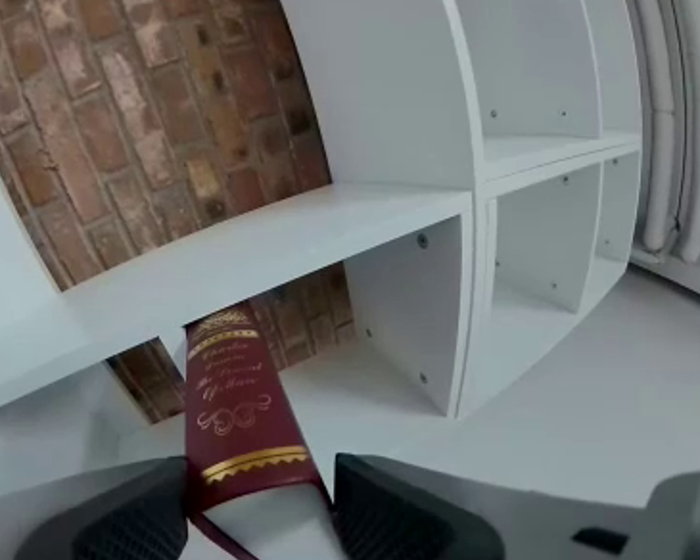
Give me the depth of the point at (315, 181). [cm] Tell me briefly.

From the lens, the point at (315, 181) is about 49.0 centimeters away.

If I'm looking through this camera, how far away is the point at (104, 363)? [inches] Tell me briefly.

From where the picture was taken, the point at (104, 363) is about 12.1 inches away.

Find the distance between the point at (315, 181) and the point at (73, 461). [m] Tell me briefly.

Measured in 3D, the distance from the point at (315, 181) to the point at (73, 461) is 0.558 meters.

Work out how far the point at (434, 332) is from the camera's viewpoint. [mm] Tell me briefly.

Looking through the camera, the point at (434, 332) is about 326 millimeters away.

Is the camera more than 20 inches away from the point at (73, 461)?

no

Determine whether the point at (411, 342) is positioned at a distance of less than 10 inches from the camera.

no

